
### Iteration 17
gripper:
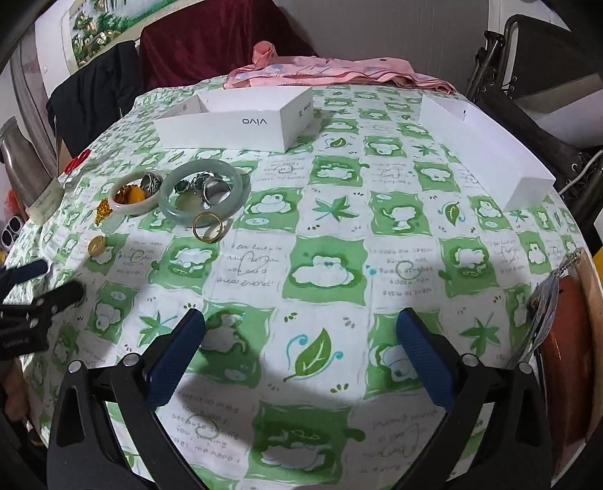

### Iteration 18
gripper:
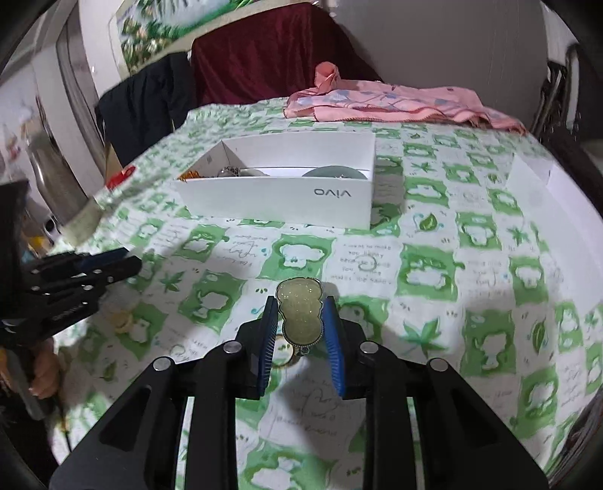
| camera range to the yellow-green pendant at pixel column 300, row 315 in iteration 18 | 11.9 centimetres. |
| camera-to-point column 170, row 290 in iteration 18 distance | 16.5 centimetres. |
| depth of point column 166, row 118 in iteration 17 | 21.6 centimetres. |
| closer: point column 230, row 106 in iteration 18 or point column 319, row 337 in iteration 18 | Point column 319, row 337 in iteration 18. |
